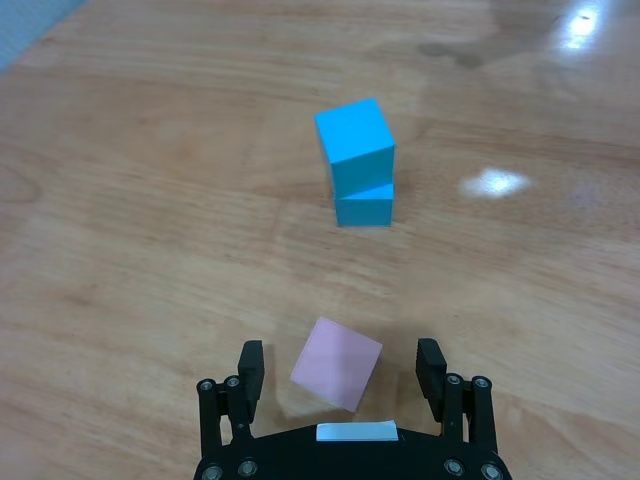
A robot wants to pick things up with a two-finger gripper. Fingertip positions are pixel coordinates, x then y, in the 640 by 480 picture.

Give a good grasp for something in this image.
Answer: [[291, 344], [393, 394]]

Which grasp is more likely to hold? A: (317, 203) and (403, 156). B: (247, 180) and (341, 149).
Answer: A

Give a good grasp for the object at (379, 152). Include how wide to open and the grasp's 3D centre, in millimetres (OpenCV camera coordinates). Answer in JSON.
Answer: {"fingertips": [[308, 189], [407, 160]], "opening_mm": 53, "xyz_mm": [22, -36, 203]}

